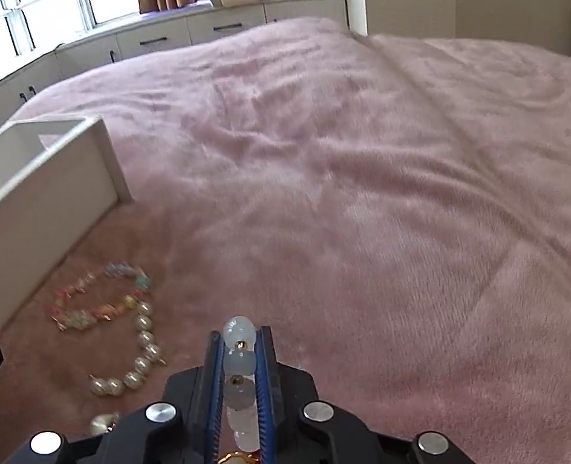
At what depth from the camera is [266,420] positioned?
0.254ft

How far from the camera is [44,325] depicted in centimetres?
24.7

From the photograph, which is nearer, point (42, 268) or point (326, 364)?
point (326, 364)

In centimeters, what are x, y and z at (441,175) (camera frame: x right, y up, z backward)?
(11.8, 4.3, -26.2)

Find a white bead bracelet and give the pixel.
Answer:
[239, 366]

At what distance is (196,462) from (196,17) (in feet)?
5.80

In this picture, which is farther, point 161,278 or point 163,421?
point 161,278

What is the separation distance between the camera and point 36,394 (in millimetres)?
200

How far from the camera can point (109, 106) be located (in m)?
0.57

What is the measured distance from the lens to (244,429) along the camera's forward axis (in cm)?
11.5

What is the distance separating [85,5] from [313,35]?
2.11 m

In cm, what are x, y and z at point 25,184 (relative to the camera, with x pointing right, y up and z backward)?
(-20.7, 4.1, -24.4)

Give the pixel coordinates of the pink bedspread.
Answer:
(423,182)

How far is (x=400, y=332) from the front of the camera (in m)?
0.19

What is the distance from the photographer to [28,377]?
0.690ft

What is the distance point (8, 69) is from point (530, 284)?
193.6 cm

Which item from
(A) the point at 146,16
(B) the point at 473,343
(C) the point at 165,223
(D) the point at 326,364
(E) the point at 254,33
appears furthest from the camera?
(A) the point at 146,16

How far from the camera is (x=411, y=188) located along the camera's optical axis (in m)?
0.26

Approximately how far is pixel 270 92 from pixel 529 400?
0.42 meters
